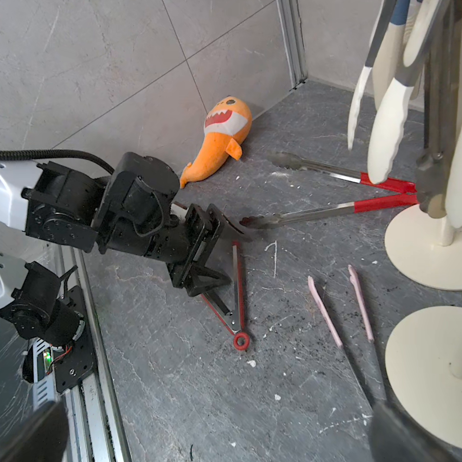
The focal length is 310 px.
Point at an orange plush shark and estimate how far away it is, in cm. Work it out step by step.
Pixel: (227, 121)
Edge pixels: (204, 140), (240, 156)
Span in the image = √((240 − 204)² + (156 − 140)²) = 39 px
True span ≈ 8.7 cm
Distance = focal length × true span ÷ span in the image = 310 × 8.7 ÷ 39 = 69.2 cm
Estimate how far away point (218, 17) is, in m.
0.710
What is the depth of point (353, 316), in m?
0.403
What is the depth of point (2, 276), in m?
0.436
